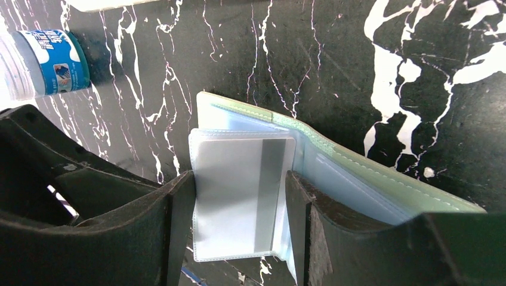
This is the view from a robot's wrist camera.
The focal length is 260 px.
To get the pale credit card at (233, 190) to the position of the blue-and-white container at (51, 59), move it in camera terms 7 in left, 4 in up and 4 in forward.
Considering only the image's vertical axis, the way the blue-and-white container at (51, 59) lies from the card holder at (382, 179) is up.
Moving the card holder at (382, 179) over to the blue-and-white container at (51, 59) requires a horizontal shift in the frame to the left.
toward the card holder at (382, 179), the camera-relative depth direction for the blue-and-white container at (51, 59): closer
